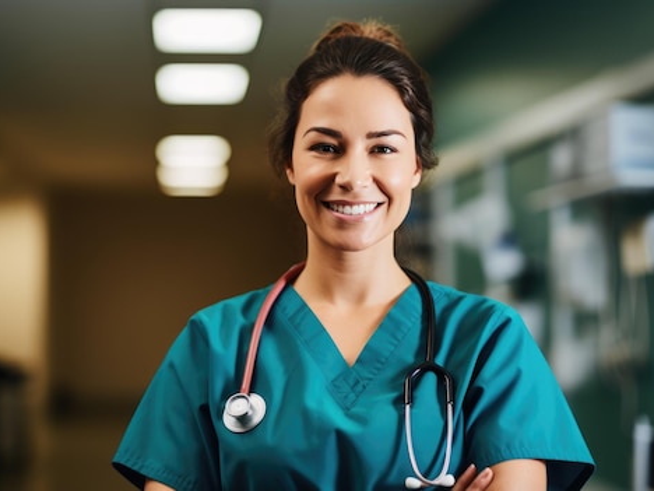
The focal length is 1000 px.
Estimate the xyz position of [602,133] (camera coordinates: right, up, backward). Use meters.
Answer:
(0.76, 0.31, -2.77)

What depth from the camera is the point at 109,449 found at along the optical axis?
7.38 metres

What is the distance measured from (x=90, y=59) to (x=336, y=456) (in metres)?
4.06

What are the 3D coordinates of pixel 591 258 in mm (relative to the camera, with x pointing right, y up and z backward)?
(822, -39, -3128)

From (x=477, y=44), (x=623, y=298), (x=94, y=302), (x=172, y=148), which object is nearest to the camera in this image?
(x=623, y=298)

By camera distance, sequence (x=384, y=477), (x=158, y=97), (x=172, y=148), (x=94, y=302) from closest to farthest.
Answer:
(x=384, y=477), (x=158, y=97), (x=172, y=148), (x=94, y=302)

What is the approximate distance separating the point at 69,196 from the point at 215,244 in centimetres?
183

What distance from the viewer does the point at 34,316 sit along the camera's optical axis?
349 inches

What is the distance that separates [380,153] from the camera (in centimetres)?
117

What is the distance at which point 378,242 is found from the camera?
1234 mm

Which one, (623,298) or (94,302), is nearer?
(623,298)

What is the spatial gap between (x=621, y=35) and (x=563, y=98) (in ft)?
1.39

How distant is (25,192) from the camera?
878 cm

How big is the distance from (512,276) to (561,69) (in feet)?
2.80

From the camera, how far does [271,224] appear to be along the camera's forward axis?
12.3m

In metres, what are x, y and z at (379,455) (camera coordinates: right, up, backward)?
(0.06, -0.24, -1.15)

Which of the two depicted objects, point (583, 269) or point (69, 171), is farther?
point (69, 171)

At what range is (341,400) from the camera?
1.20 m

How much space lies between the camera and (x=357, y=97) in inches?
46.5

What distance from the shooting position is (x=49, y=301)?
33.7 feet

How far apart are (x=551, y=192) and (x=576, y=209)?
10cm

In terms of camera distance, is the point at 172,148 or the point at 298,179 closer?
the point at 298,179

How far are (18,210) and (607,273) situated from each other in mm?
6438
